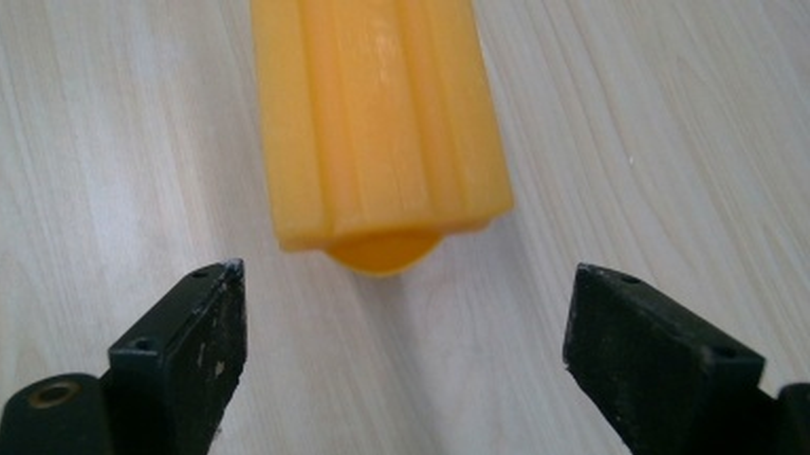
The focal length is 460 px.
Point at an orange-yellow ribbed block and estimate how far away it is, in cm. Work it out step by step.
Location: (385, 159)
Edge pixels: (266, 143), (495, 120)
Size in pixels = √((495 - 266)² + (143 - 120)²) = 230 px
Physical size ≈ 7.0 cm
Depth = focal length × physical size / size in pixels = 460 × 7.0 / 230 = 14.0 cm
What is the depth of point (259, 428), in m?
0.197
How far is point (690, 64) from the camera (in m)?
0.248
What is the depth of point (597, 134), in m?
0.236
